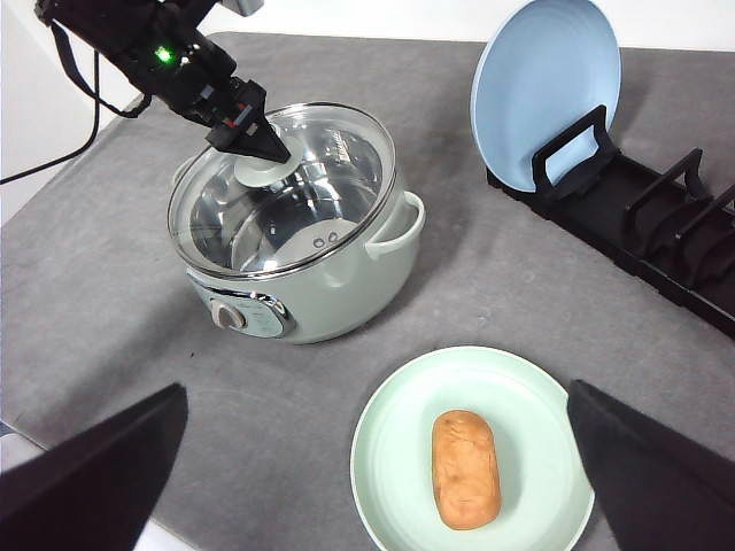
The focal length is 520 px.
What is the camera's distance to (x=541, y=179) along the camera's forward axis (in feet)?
1.869

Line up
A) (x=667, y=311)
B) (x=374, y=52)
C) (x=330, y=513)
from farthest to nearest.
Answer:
(x=374, y=52) → (x=667, y=311) → (x=330, y=513)

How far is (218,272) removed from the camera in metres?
0.479

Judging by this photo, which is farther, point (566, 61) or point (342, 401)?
point (566, 61)

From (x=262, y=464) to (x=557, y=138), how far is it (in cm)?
44.5

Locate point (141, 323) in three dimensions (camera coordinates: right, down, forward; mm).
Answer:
(-289, 60, 639)

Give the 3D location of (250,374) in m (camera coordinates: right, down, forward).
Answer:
(-0.136, 0.108, 0.557)

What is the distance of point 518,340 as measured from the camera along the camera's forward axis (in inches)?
20.06

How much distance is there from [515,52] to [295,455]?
456mm

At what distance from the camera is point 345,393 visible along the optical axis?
0.519 meters

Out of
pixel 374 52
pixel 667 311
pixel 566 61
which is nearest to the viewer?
pixel 667 311

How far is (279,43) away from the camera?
38.78 inches

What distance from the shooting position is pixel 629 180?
58.4 centimetres

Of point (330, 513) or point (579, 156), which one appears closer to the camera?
point (330, 513)

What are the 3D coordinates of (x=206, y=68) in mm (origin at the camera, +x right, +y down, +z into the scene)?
(-134, -161, 408)

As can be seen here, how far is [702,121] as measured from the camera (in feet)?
2.036

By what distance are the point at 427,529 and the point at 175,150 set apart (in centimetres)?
69.6

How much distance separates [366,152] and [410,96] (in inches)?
10.89

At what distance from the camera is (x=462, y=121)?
2.373ft

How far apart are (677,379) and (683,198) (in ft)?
0.668

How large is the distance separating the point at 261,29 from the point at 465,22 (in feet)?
1.404

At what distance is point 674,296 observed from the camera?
1.605ft
